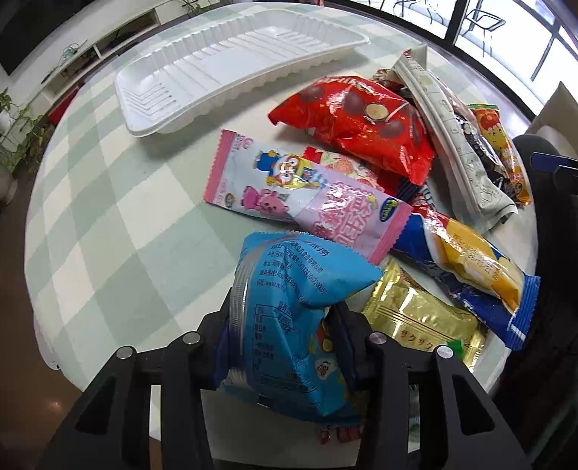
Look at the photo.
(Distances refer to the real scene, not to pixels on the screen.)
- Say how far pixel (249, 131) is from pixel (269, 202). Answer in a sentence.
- Pixel (269, 202) lies at a distance from pixel (249, 131) of about 7.9 cm.
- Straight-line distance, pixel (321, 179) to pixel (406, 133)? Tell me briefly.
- Going straight from pixel (321, 179) to pixel (406, 133) covers 6.0 cm.
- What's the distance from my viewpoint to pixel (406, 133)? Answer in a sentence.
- From the viewpoint of this photo, pixel (406, 133) is 11.4 cm away.
